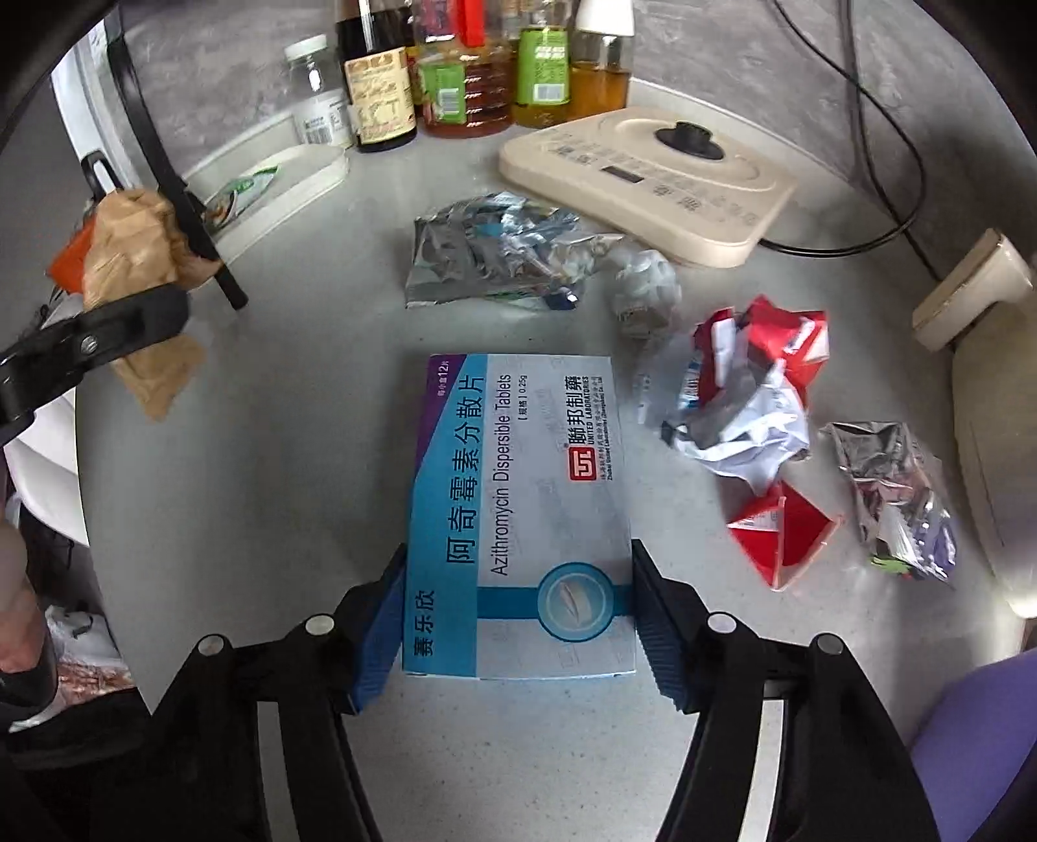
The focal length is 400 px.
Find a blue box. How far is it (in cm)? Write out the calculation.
Location: (522, 511)
Edges: (409, 517), (627, 517)
Size in the image = 627 - 409 = 218 px
Physical size: about 6.1 cm
Distance from the camera = focal length * physical size / size in the image = 400 * 6.1 / 218 = 11.2 cm
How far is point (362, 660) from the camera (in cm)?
6.7
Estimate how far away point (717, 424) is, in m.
0.095
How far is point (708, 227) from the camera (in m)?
0.166
